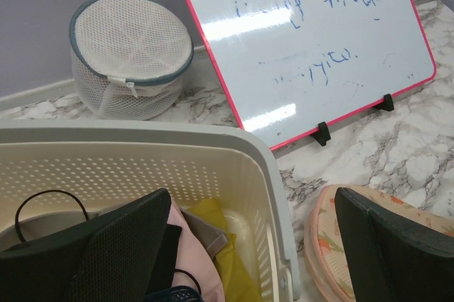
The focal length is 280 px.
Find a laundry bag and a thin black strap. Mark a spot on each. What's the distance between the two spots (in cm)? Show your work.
Laundry bag: at (130, 39), depth ≈ 40.6 cm
Thin black strap: at (61, 191), depth ≈ 31.0 cm
Difference in the image plane ≈ 21.3 cm
Depth difference = 40.6 − 31.0 = 9.6 cm
Straight-line distance = √(difference in the image plane² + depth difference²) = √(21.3² + 9.6²) = 23.4 cm
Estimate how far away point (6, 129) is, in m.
0.233
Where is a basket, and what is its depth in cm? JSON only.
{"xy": [107, 160], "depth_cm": 28.1}
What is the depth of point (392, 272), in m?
0.086
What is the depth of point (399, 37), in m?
0.521
